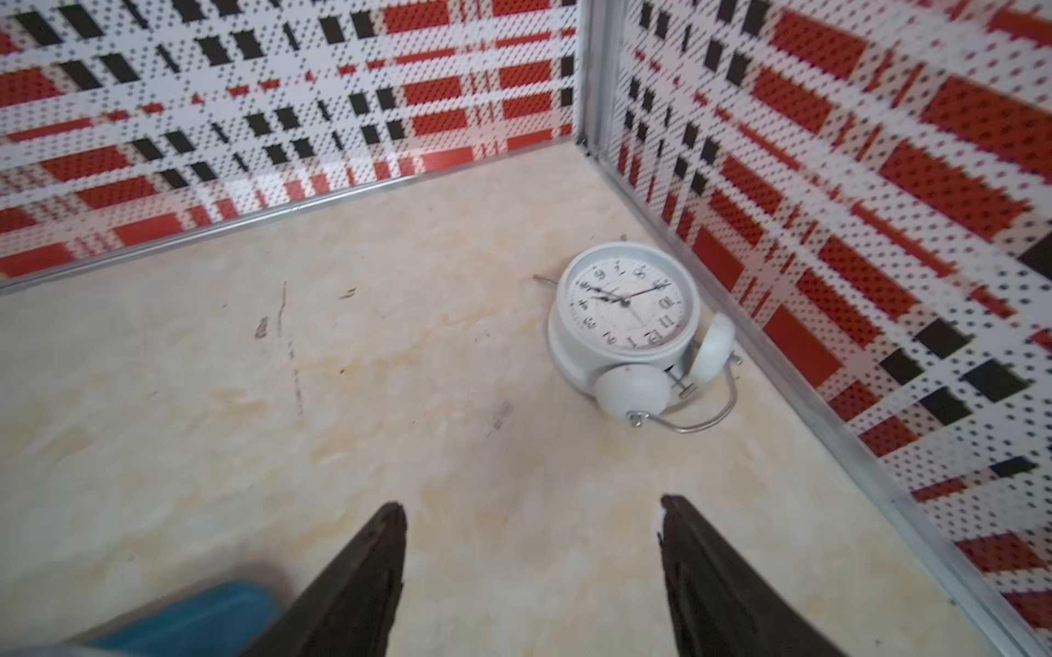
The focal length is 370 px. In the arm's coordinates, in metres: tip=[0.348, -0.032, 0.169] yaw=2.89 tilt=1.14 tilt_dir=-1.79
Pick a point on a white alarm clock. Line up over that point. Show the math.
White alarm clock: pixel (627, 307)
Going straight down, the gripper lands at: (549, 595)
Gap right in the image ≈ 0.065 m
Gap up in the image ≈ 0.164 m
Image right, in the arm's axes = (cos(yaw), sin(yaw)) = (cos(2.89), sin(2.89)) = (-0.969, 0.249)
Image up, in the arm's axes = (-sin(yaw), cos(yaw)) = (-0.249, -0.969)
Move = gap right × image right + gap up × image up = 0.065 × (-0.969, 0.249) + 0.164 × (-0.249, -0.969) = (-0.104, -0.143) m
New position = tip + move = (0.348, -0.032) + (-0.104, -0.143) = (0.244, -0.175) m
Length of the move = √((-0.104)² + (-0.143)²) = 0.177 m
Lined up to begin with (within 0.02 m)? 0.177 ≥ 0.02, so no
